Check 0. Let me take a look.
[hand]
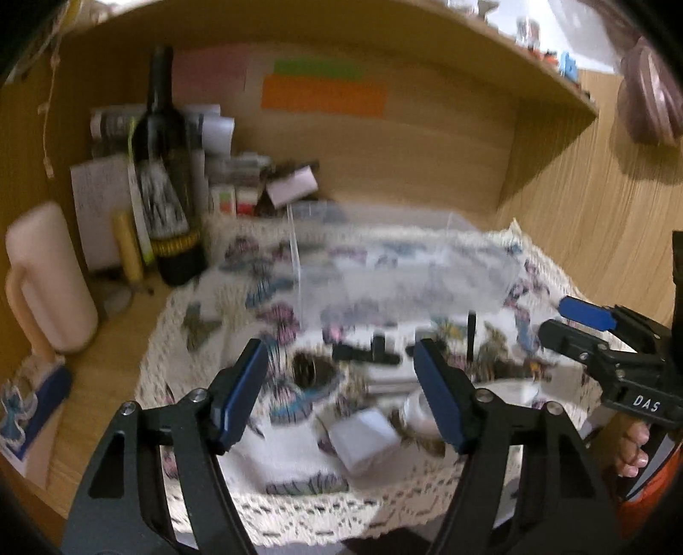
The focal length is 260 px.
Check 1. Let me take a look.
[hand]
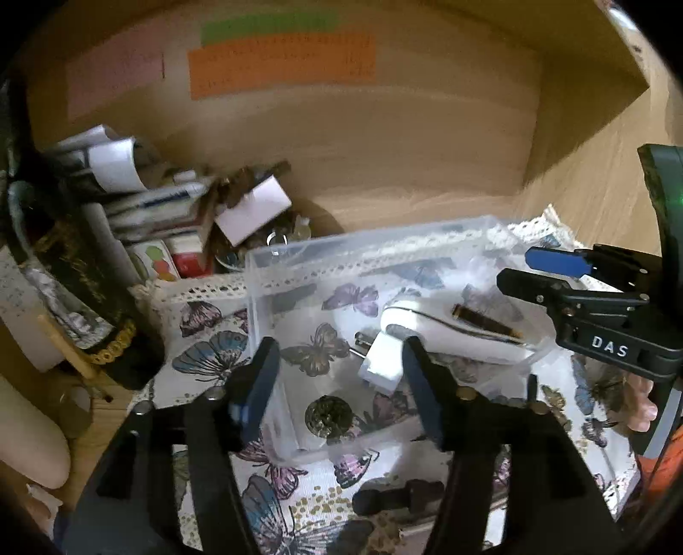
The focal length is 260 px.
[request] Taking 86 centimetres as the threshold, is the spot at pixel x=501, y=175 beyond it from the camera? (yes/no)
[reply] No
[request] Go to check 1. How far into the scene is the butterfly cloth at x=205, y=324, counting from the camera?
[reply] 22.0 centimetres
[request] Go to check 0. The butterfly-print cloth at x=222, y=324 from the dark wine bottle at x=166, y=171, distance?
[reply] 17.0 centimetres
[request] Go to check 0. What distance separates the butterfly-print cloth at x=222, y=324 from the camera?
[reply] 23.9 centimetres
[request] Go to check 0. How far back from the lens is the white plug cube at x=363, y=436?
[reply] 13.5 centimetres
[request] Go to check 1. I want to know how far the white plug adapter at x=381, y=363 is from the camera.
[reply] 17.1 centimetres
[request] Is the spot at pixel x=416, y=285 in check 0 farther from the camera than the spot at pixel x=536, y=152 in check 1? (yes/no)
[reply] No
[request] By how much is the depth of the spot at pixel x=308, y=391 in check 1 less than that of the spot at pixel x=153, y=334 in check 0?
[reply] 2.9 centimetres
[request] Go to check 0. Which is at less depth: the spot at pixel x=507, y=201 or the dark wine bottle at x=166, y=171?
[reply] The dark wine bottle at x=166, y=171
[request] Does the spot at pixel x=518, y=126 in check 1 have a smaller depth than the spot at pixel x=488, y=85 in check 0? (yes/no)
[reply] Yes
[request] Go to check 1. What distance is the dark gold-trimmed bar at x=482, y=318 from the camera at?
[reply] 22.5 centimetres
